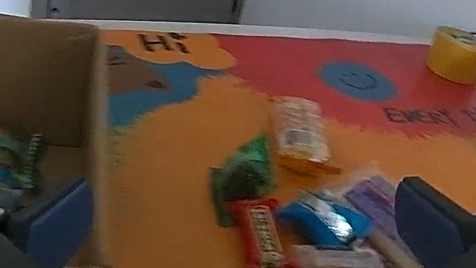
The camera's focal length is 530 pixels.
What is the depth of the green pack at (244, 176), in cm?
35.8
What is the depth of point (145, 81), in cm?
49.3
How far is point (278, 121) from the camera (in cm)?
44.6
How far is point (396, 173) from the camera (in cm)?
44.3
